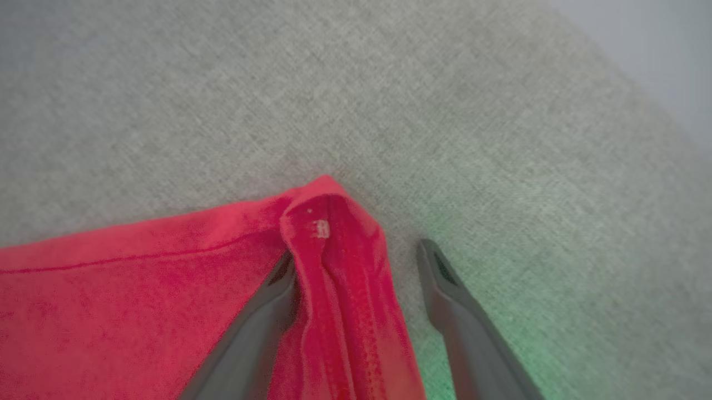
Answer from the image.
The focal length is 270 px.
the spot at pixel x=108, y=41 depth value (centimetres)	10.6
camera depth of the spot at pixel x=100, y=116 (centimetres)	10.3
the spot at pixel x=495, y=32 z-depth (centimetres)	11.1
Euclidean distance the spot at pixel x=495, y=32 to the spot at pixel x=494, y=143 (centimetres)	4.7
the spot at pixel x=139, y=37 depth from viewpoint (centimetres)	10.7
